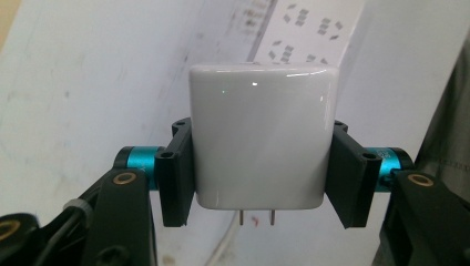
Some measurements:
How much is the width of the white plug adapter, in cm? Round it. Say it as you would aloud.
five centimetres
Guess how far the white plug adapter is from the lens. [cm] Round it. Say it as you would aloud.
eight centimetres
